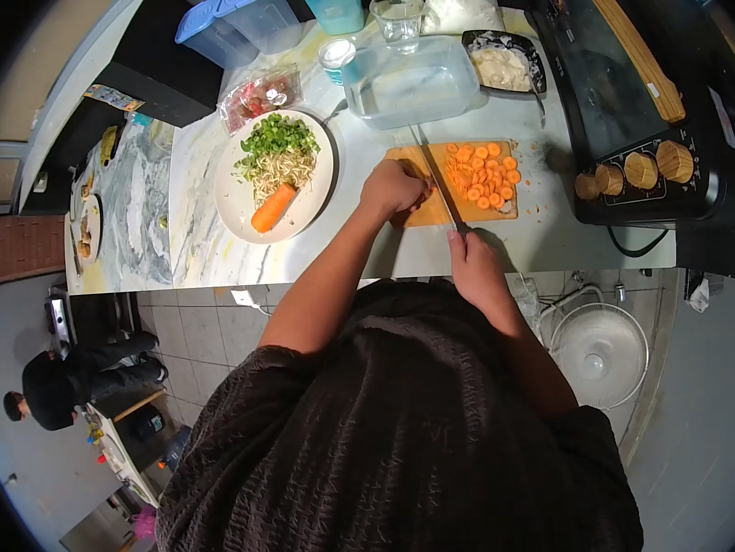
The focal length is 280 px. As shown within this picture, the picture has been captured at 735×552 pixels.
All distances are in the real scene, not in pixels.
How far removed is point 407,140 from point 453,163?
9.1 cm

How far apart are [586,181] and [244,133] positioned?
612 millimetres

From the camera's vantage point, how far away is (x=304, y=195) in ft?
1.551

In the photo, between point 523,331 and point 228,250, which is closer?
point 523,331

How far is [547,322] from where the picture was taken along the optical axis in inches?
48.79

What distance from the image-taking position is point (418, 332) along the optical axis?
319 mm

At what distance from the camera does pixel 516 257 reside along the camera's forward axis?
42.3 cm

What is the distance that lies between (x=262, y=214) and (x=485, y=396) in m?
0.423

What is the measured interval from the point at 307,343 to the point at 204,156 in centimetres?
50.3

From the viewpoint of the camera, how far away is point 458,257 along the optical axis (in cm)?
37.2

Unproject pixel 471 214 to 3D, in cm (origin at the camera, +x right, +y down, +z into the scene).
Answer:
(16.5, -9.9, 42.3)

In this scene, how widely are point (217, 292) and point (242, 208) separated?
1361 millimetres

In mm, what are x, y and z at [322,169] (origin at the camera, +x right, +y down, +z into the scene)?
(-79, -182, 456)

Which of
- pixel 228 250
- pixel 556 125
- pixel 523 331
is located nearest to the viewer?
pixel 523 331

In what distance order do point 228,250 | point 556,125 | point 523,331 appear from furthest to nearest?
1. point 228,250
2. point 556,125
3. point 523,331

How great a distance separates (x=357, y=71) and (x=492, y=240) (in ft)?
1.210

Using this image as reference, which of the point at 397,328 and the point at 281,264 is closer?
the point at 397,328

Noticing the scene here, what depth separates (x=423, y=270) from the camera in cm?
46.3

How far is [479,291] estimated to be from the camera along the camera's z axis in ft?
1.121

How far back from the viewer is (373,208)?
1.106 feet

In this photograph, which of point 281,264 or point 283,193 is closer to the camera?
point 283,193

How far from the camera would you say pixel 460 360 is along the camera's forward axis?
27.8 centimetres

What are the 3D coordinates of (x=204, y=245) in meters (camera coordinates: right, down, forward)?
(-0.356, -0.069, 0.539)
